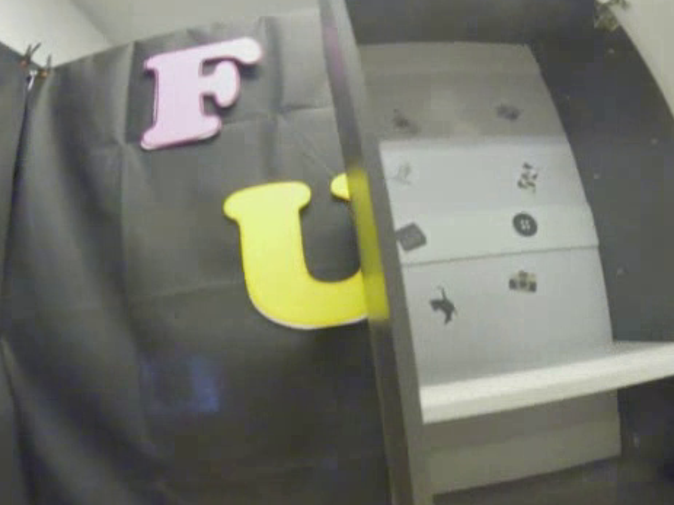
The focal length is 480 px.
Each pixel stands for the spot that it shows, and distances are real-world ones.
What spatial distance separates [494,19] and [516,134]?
0.241 metres

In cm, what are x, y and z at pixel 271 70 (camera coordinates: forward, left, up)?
(106.1, 15.5, 51.4)

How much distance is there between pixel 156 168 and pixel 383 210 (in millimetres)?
741

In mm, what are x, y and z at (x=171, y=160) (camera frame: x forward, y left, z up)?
(963, 357, 240)

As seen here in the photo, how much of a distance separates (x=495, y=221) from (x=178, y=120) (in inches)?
29.57

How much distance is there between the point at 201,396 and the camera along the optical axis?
79.1cm

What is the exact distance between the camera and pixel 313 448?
0.764m

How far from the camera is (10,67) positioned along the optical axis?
1009 mm

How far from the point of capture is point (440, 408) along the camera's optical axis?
1.166ft

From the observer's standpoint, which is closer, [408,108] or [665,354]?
[665,354]

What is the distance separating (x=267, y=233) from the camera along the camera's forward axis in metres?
0.883

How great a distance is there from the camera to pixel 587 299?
2.184ft

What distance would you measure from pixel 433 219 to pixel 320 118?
1.473 ft

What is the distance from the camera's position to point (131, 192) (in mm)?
935

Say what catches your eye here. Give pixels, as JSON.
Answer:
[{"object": "dark grey cabinet", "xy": [411, 287]}]

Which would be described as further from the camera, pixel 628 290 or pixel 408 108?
pixel 408 108

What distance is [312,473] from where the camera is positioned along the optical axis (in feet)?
2.471

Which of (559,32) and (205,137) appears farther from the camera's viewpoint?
(205,137)
